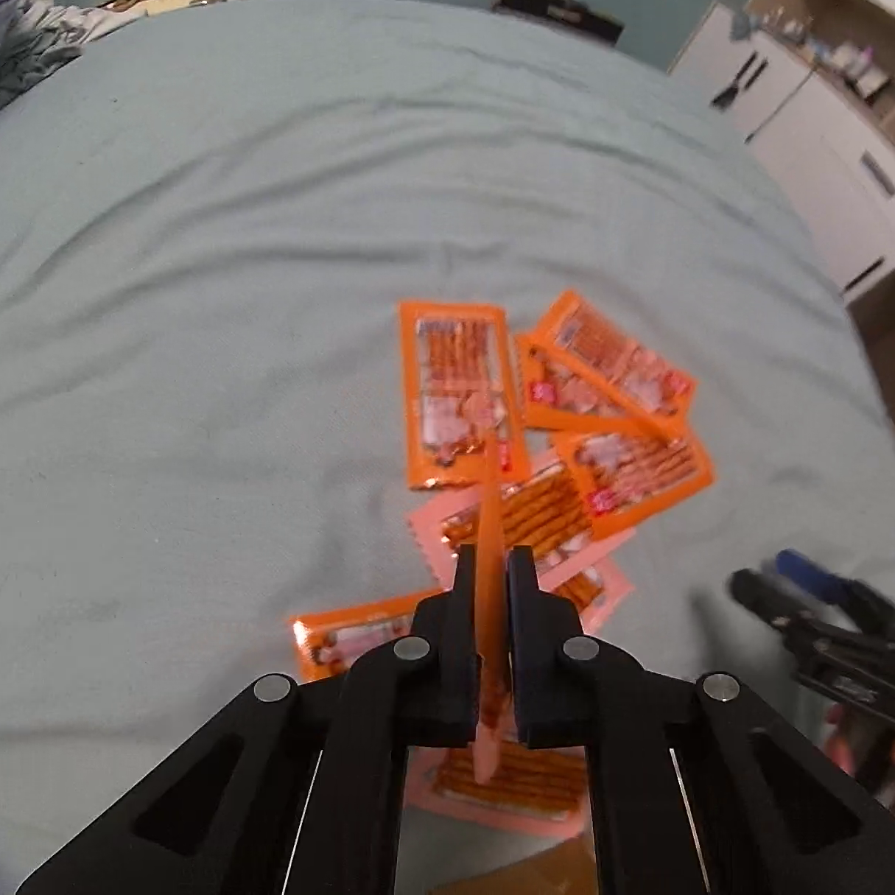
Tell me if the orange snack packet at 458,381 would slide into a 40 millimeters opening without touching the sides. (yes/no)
No.
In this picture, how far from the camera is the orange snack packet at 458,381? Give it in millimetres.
246
